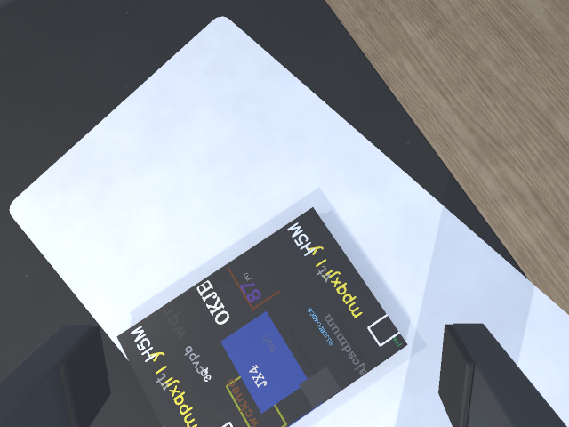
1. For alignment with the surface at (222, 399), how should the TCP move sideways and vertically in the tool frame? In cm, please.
6.3 cm to the left, then 18.6 cm down
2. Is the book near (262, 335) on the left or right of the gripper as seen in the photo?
left
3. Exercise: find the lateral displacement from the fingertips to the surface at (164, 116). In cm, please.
14.1 cm to the left
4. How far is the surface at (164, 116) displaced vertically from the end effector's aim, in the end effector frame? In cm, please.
3.8 cm up
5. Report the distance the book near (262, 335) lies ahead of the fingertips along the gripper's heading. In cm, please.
22.7 cm
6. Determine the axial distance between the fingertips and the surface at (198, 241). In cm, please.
28.6 cm
